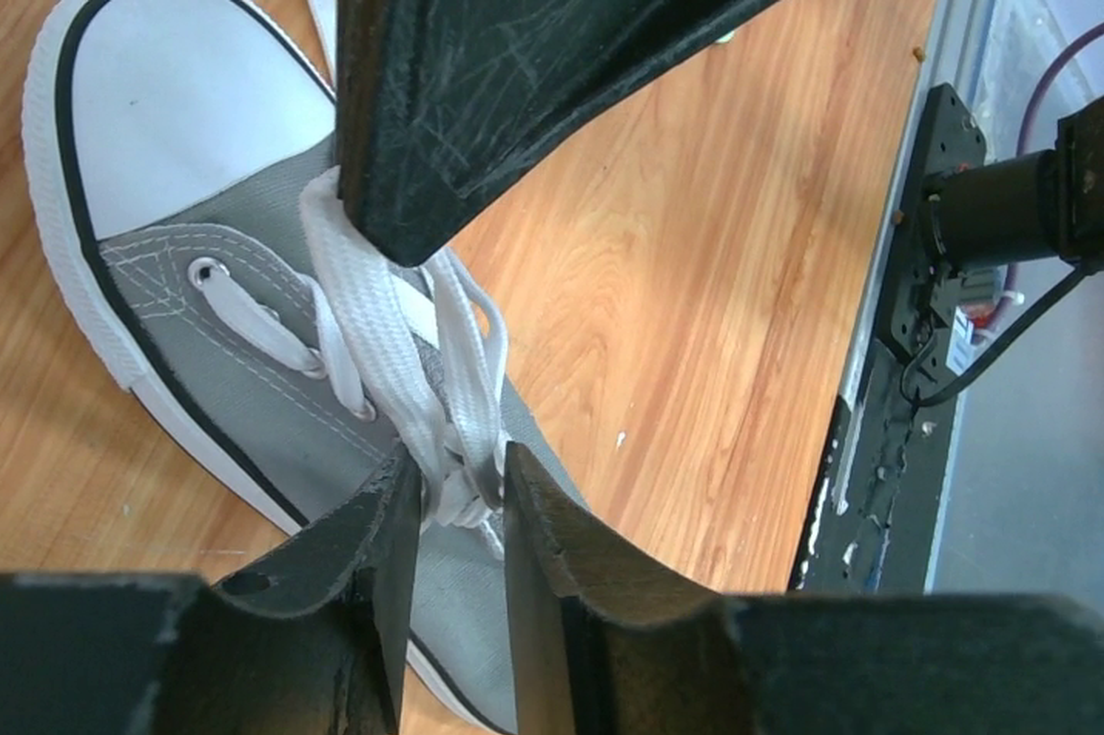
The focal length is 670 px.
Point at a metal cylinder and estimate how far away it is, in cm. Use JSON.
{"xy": [993, 208], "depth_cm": 38.4}
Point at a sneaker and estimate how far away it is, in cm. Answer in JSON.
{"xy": [232, 293], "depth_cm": 15.6}
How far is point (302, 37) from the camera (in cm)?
21.6
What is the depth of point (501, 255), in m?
0.253
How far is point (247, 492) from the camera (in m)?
0.178
